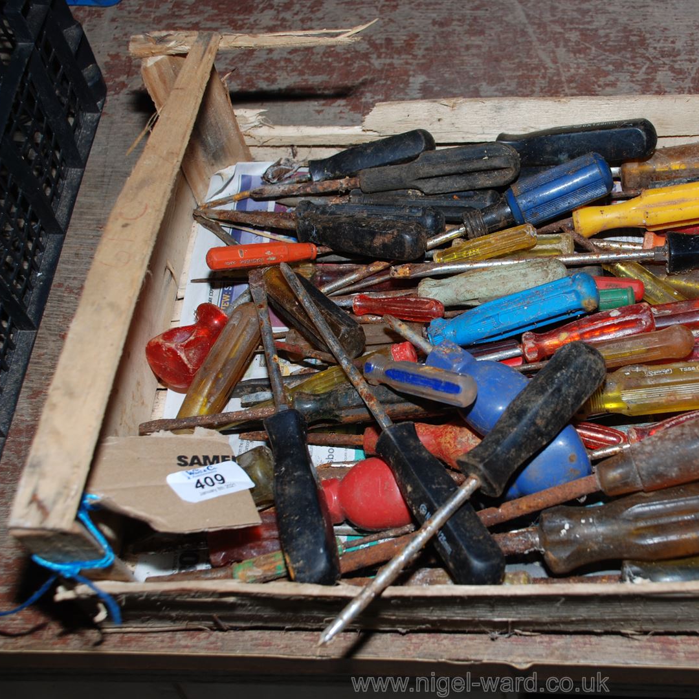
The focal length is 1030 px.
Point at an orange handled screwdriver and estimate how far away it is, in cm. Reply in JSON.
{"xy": [260, 255], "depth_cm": 58.2}
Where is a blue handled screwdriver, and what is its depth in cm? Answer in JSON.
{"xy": [538, 199], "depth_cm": 58.1}
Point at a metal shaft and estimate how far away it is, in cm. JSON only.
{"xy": [507, 263], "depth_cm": 56.7}
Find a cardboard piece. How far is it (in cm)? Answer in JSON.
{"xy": [149, 488], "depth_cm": 47.4}
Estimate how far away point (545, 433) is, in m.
0.474
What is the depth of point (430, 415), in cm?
53.3
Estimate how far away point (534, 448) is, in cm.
47.4
